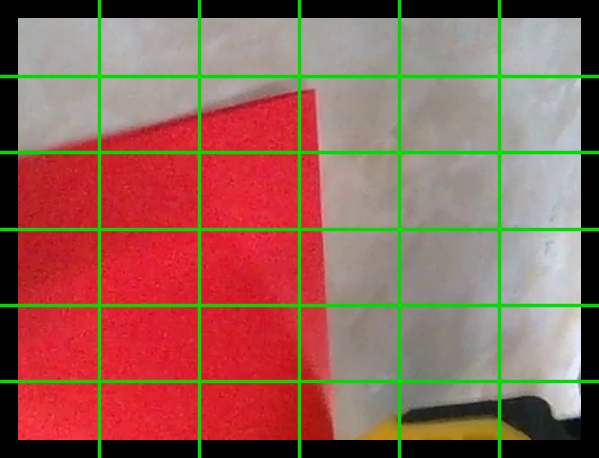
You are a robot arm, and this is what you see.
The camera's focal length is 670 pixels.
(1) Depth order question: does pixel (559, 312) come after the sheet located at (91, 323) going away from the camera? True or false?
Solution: True
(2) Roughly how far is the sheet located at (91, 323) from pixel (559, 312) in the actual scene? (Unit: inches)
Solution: ~9.3 in
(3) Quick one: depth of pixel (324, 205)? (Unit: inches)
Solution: It's 6.6 in away.
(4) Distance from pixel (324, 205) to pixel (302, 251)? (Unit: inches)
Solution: That's roughly 0.5 in.
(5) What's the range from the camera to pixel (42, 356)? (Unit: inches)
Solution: Depth: 4.5 in.
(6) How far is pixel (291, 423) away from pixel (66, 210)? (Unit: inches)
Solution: About 3.5 in, straight-line.
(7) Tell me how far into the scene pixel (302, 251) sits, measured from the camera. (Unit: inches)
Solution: It's 6.5 in away.
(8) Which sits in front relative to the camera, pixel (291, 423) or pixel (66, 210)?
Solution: It's pixel (66, 210).
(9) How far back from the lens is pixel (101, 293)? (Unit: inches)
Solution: Close to 4.8 in.
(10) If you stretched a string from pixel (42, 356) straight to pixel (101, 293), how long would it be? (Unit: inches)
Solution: Estimated: 0.6 in.
